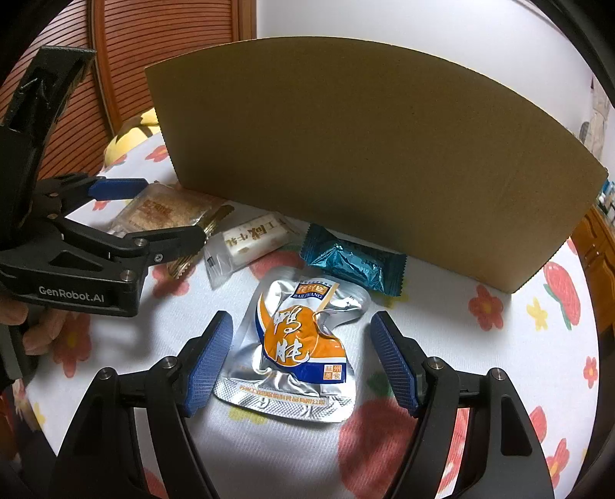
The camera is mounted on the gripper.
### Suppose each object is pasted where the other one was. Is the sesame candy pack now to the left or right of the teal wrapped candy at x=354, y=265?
right

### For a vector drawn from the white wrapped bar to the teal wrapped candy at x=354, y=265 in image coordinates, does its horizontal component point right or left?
right

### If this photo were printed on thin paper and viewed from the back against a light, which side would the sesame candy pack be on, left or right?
right

